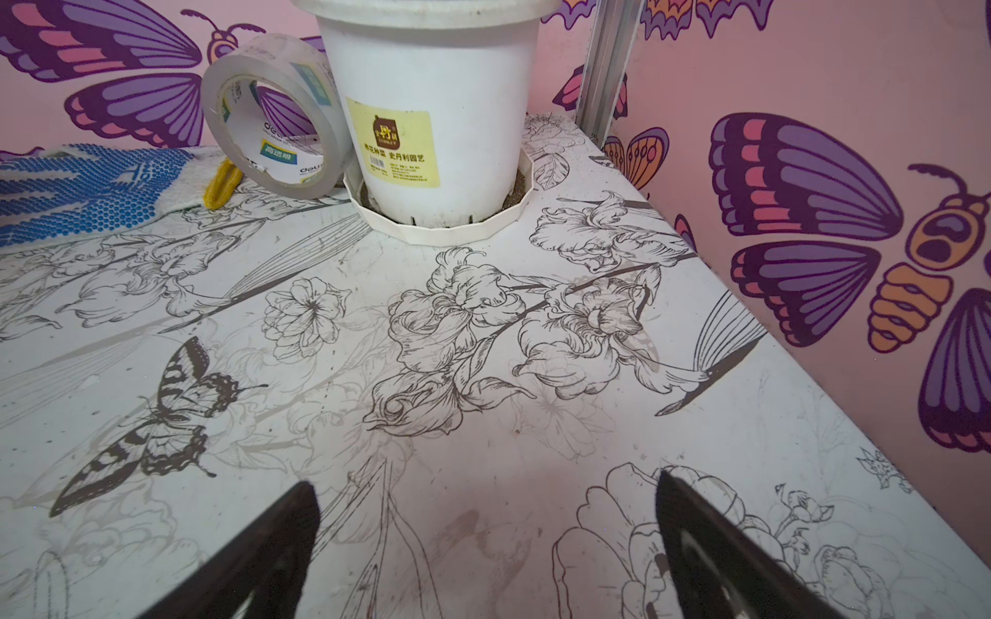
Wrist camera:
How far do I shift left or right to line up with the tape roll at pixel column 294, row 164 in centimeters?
17.6 left
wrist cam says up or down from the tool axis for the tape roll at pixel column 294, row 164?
up
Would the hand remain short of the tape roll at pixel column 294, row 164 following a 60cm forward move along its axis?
nope
